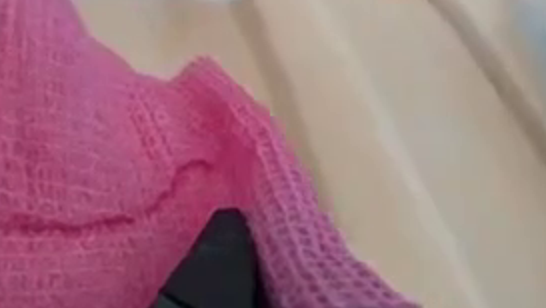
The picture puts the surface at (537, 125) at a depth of 31.9 centimeters.
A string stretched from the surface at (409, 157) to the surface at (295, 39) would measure 7.6 centimeters.
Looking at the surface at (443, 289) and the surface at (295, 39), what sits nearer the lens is the surface at (443, 289).
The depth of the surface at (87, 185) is 12.6 centimeters.
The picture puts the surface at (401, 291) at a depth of 24.5 centimeters.
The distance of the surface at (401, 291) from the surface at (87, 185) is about 15.1 centimeters.
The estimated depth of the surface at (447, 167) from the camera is 28.7 centimeters.
